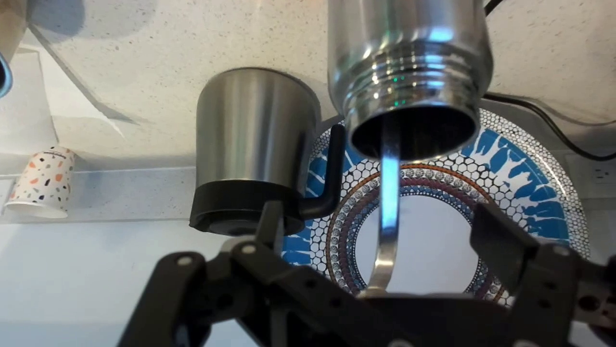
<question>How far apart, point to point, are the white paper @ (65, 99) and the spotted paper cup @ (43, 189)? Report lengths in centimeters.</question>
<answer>19.5 centimetres.</answer>
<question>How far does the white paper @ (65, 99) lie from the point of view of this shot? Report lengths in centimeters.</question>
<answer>48.3 centimetres.</answer>
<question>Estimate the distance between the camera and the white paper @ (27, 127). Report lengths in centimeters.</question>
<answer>52.5 centimetres.</answer>
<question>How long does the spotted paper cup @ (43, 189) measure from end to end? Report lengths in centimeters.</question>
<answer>11.2 centimetres.</answer>
